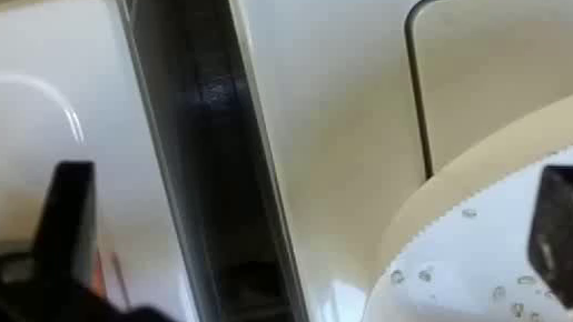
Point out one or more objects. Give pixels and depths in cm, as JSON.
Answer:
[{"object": "white dustpan", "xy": [485, 223], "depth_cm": 50.6}]

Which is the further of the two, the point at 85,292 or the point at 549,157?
the point at 549,157

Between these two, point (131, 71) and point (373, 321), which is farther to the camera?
point (373, 321)

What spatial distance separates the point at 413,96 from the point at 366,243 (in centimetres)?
9.6

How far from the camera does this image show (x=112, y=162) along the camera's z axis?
1.522 ft

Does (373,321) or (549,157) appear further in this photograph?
(373,321)

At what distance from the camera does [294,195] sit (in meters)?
0.487

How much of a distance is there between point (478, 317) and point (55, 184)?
1.409ft

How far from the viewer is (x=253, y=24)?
1.440 feet

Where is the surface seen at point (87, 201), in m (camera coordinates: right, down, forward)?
(-0.034, 0.007, 0.138)

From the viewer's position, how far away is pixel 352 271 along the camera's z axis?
513 millimetres

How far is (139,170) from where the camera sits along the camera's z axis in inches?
18.45

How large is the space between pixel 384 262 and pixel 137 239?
148mm

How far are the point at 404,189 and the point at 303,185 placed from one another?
2.35 inches

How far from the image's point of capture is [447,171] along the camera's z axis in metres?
0.494

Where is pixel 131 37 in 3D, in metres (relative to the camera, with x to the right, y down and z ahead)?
(-0.086, -0.069, 0.447)

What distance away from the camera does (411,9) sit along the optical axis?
1.476 ft

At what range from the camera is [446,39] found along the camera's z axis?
18.14 inches
